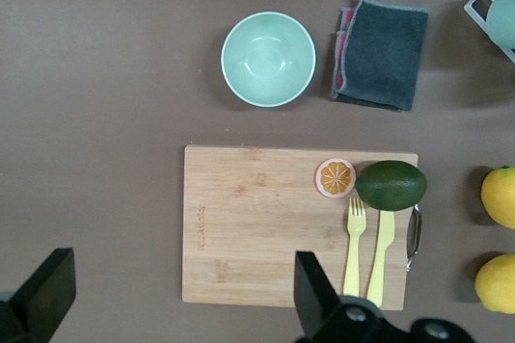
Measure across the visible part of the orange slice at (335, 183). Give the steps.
True size ≈ 5.6 cm
Edge pixels: (335, 158), (335, 197)
Apparent size = 197 − 158 = 39 px
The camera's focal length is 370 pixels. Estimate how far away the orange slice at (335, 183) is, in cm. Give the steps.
Distance from the camera = focal length × true size / apparent size = 370 × 5.6 / 39 = 53.1 cm
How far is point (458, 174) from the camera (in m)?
0.535
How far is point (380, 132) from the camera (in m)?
0.532
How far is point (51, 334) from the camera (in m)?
0.129
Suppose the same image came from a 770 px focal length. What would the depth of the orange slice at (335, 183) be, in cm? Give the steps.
Distance from the camera = focal length × true size / apparent size = 770 × 5.6 / 39 = 110.6 cm
